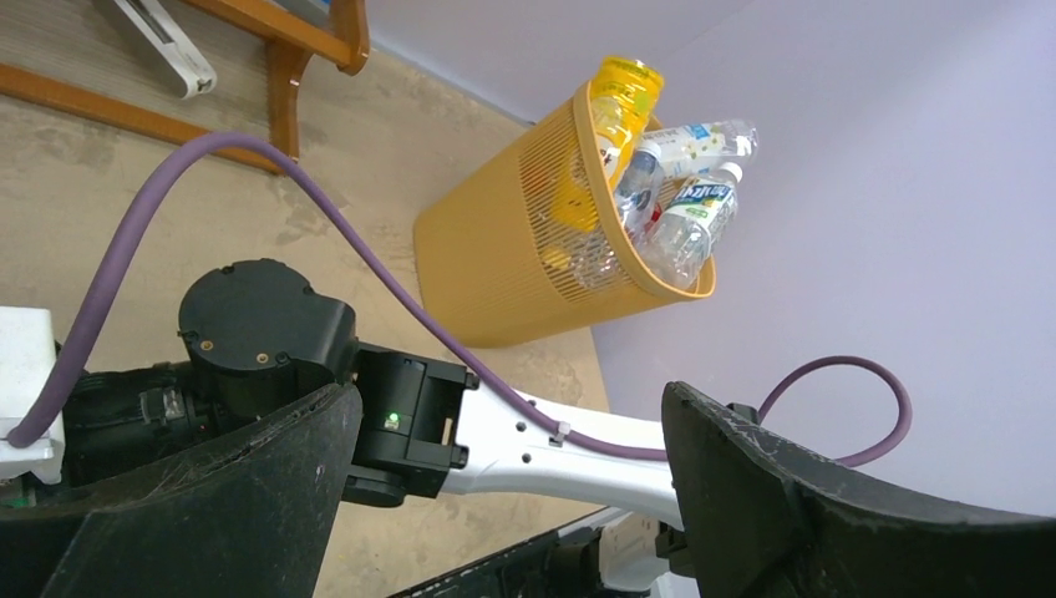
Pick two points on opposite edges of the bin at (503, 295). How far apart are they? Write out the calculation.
Actual size ≈ 22.6 cm
Edges: (485, 164), (596, 323)
Apparent size = √((596 - 485)² + (323 - 164)²) = 194 px
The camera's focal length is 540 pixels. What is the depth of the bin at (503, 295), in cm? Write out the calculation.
Depth = focal length · actual size / apparent size = 540 · 22.6 / 194 = 62.9 cm
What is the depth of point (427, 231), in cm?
68.8
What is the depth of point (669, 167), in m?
0.639
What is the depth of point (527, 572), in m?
0.658
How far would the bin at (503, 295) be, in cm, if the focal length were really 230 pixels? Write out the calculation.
Depth = focal length · actual size / apparent size = 230 · 22.6 / 194 = 26.8 cm
